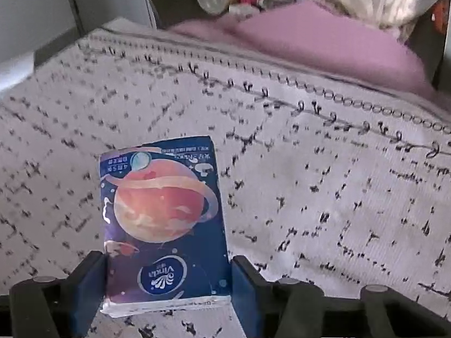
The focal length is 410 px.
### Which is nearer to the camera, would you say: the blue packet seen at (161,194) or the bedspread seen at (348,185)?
The blue packet.

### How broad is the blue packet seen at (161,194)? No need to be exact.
About 4 cm.

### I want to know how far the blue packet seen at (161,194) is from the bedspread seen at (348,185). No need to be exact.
About 22 cm.

